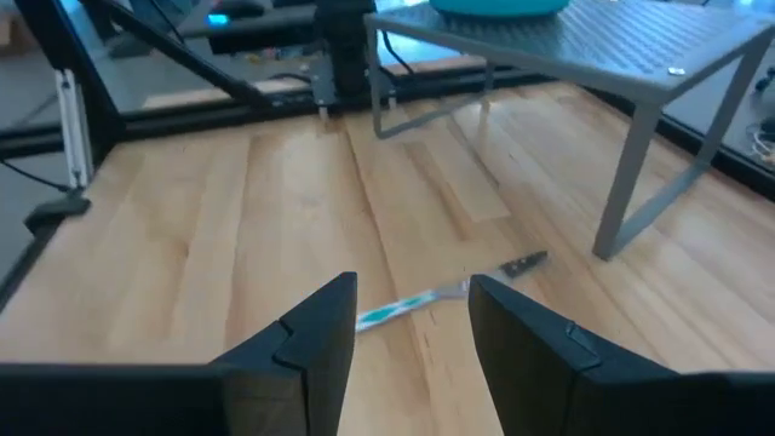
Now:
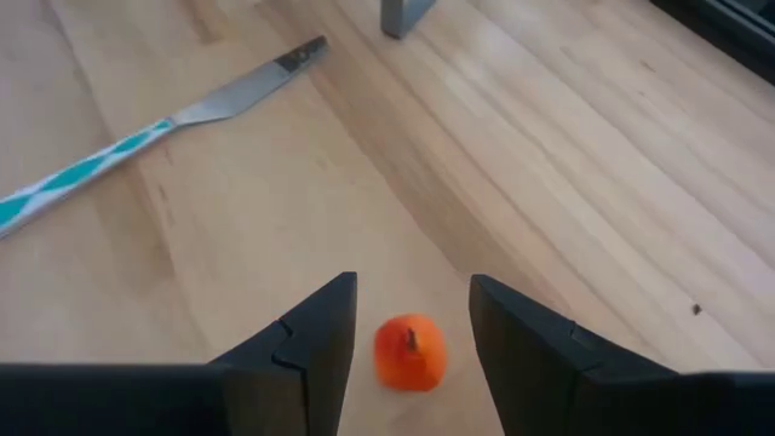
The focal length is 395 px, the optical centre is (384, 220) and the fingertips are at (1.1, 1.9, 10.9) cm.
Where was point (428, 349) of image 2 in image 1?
out of view
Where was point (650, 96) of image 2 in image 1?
out of view
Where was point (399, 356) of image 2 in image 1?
out of view
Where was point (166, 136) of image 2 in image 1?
[431, 301]
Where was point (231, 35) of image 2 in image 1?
[477, 238]
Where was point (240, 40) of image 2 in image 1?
[483, 242]
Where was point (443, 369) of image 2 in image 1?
out of view
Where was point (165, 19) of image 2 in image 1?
[435, 220]
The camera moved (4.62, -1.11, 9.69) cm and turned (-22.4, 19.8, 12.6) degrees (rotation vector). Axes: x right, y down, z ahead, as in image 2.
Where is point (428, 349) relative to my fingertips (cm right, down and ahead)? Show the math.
In image 1: out of view, so can't triangulate
Depth ≈ 14.6 cm
Right of the camera = (x - centre x) * depth / focal length = (428 - 384) * 14.6 / 395 = 1.6 cm
Down from the camera = (y - centre y) * depth / focal length = (349 - 220) * 14.6 / 395 = 4.8 cm
Offset = (right, down, depth) - fingertips = (1.6, 4.8, 14.6) - (1.1, 1.9, 10.9) = (0.5, 2.9, 3.7) cm
Between the fingers? no
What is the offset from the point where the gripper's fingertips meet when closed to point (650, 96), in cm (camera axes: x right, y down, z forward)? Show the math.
In image 1: out of view, so can't triangulate
Depth ≈ 25.7 cm
Right of the camera ≈ 17.6 cm
Down from the camera ≈ -8.2 cm
Offset = (right, down, depth) - fingertips = (17.6, -8.2, 25.7) - (1.1, 1.9, 10.9) = (16.5, -10.1, 14.8) cm
Between the fingers? no
